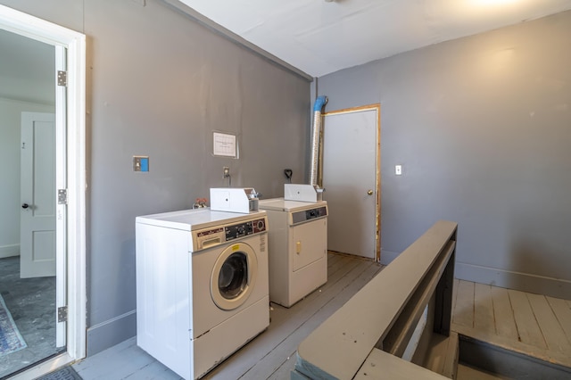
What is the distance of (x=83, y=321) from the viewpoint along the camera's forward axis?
1.71m

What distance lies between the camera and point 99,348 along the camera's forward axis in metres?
1.76

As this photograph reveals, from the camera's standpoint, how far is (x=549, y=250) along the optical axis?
2.44 metres

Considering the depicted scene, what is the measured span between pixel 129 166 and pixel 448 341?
2.69 metres

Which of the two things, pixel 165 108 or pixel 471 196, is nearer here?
pixel 165 108

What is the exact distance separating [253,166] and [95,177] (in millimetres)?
1583

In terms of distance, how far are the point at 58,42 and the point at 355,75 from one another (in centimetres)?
312

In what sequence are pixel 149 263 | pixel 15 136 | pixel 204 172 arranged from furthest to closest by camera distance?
pixel 15 136 → pixel 204 172 → pixel 149 263

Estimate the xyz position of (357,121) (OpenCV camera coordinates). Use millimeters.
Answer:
(996, -947, 3533)

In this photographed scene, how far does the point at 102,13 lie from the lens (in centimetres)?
177

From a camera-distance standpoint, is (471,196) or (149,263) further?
(471,196)

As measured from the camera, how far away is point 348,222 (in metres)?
3.66

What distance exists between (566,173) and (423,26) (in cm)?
193

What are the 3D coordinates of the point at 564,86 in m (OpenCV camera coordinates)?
(2.57, -0.96, 2.35)

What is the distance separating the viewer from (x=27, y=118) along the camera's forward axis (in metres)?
3.17

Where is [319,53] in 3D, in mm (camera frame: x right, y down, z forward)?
(421, -1677, 3119)

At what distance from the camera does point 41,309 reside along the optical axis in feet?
7.65

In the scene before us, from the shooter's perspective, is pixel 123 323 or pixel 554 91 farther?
pixel 554 91

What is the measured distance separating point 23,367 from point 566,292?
431 centimetres

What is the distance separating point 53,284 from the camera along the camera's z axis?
2.93 metres

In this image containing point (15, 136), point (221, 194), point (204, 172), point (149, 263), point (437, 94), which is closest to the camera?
point (149, 263)

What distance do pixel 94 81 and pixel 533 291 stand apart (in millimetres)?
4182

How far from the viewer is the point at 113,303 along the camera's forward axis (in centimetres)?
185
